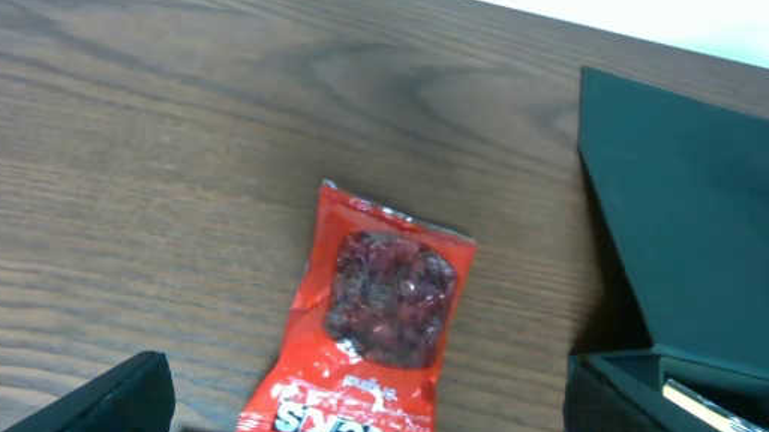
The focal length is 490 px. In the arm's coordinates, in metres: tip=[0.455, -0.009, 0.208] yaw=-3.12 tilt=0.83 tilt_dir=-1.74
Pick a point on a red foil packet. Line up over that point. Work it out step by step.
Red foil packet: at (336, 417)
Spot straight below the gripper: (296, 381)
Error right in the picture ≈ 0.024 m
Error up in the picture ≈ -0.019 m
Picture right, in the arm's axes = (cos(yaw), sin(yaw)) = (cos(-3.12), sin(-3.12)) = (-1.000, -0.022)
Picture up, in the arm's axes = (-sin(yaw), cos(yaw)) = (0.022, -1.000)
Move = error right × picture right + error up × picture up = 0.024 × (-1.000, -0.022) + (-0.019) × (0.022, -1.000) = (-0.024, 0.018) m
New position = tip + move = (0.455, -0.009) + (-0.024, 0.018) = (0.431, 0.009) m
Distance to move = √((-0.024)² + 0.018²) = 0.030 m
Lined up before moving (within 0.02 m)? 0.030 ≥ 0.02, so no
